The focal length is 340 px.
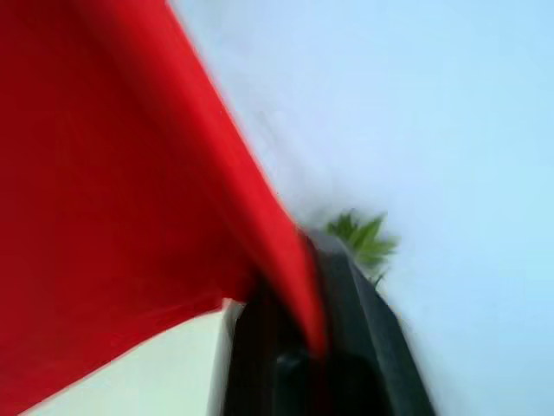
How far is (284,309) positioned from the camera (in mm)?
61

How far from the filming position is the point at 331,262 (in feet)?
0.22
